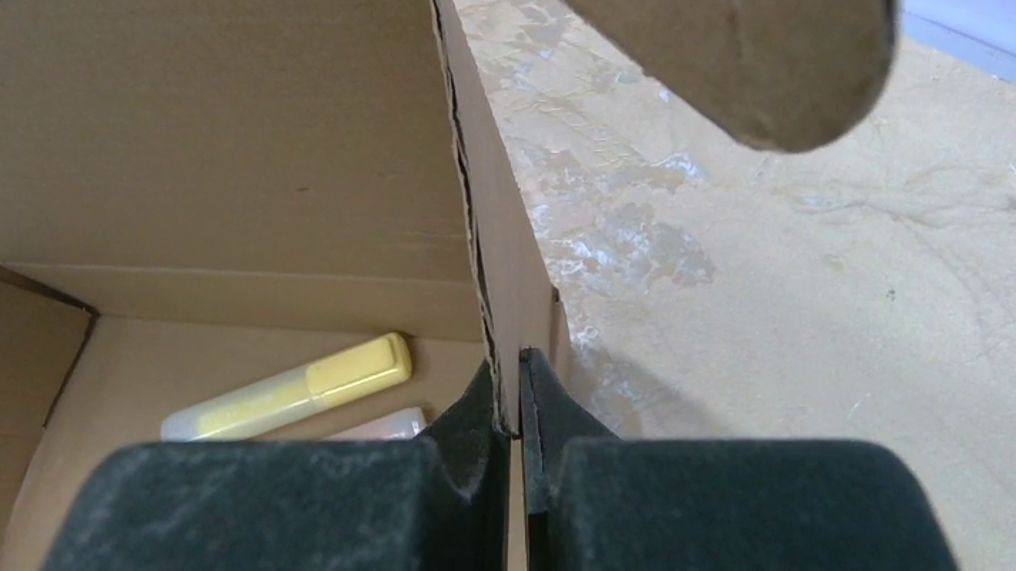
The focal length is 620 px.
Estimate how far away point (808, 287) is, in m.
0.29
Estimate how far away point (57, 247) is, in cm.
23.9
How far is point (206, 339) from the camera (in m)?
0.32
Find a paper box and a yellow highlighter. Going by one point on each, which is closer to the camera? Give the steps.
Paper box: pixel (204, 139), depth: about 14.7 cm
Yellow highlighter: pixel (368, 367), depth: about 28.1 cm
Comparison: 14.7 < 28.1
Closer: paper box
